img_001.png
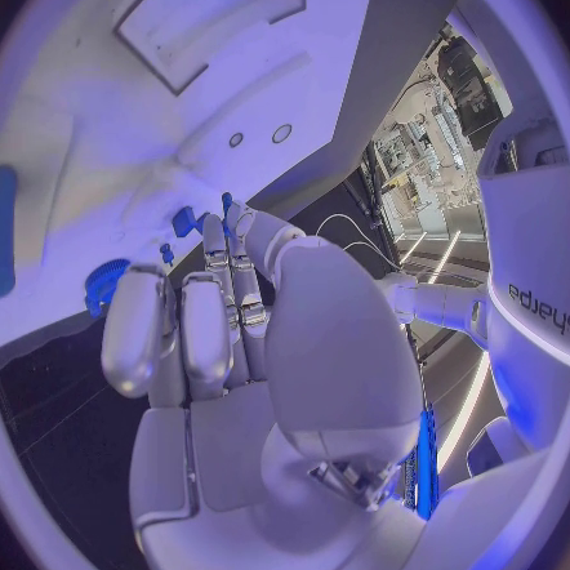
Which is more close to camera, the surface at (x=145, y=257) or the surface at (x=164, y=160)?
the surface at (x=164, y=160)
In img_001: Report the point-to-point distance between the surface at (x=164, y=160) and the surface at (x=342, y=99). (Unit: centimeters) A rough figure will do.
19 cm
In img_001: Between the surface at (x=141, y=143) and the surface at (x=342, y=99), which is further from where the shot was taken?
the surface at (x=342, y=99)
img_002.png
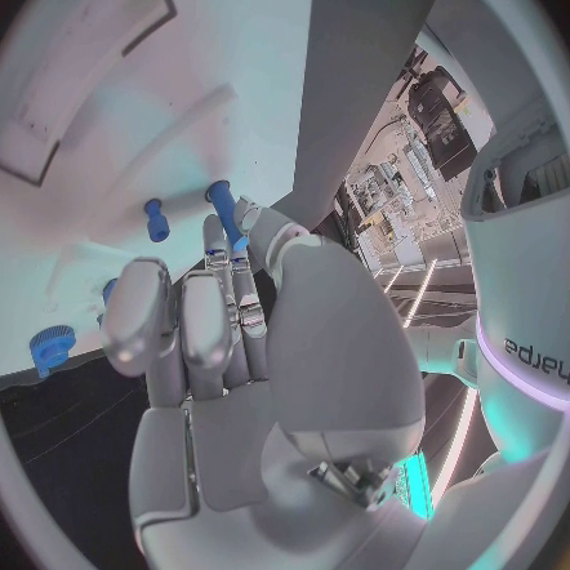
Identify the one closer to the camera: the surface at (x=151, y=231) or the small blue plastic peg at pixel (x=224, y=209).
the surface at (x=151, y=231)
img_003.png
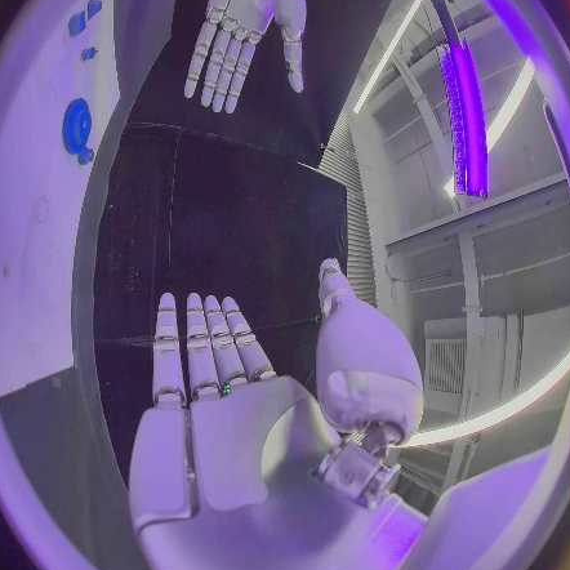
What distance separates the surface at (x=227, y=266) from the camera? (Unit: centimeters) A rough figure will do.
75 cm
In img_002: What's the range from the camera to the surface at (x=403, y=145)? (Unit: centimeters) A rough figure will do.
179 cm
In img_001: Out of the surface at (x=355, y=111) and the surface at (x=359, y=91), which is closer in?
the surface at (x=359, y=91)
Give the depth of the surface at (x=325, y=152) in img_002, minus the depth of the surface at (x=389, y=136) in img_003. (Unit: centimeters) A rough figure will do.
-164 cm
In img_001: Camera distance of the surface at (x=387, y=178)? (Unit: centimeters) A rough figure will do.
255 cm
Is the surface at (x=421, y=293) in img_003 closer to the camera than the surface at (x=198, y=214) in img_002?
nope
